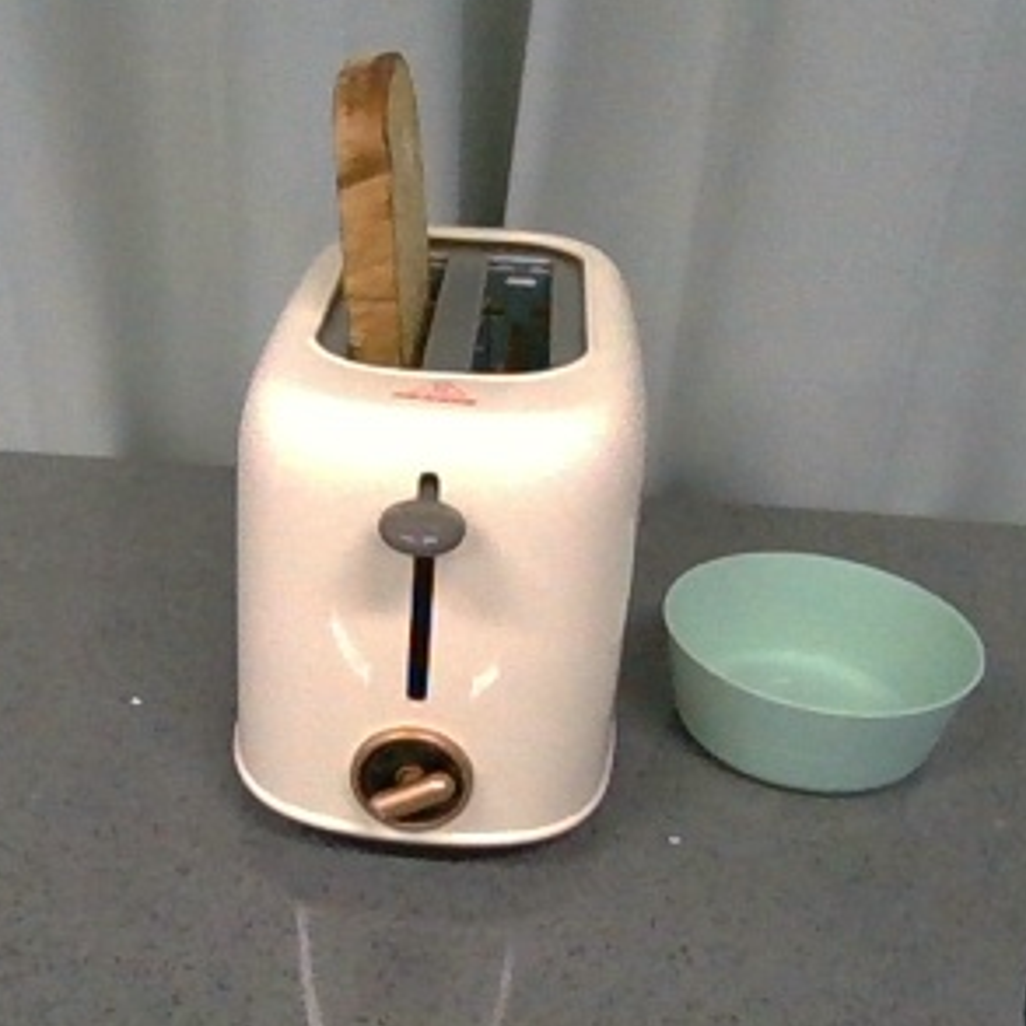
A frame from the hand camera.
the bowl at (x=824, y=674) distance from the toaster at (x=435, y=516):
27 cm.
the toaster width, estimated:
12 cm.
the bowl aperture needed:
11 cm.
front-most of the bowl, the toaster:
The toaster.
